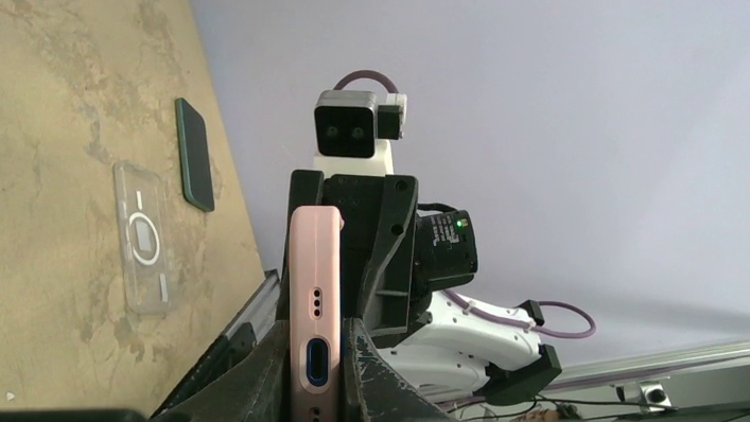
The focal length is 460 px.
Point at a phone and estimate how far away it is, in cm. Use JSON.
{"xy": [314, 227], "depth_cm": 11.0}
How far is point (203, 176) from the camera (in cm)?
61.8
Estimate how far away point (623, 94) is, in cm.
70.1
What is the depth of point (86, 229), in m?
0.39
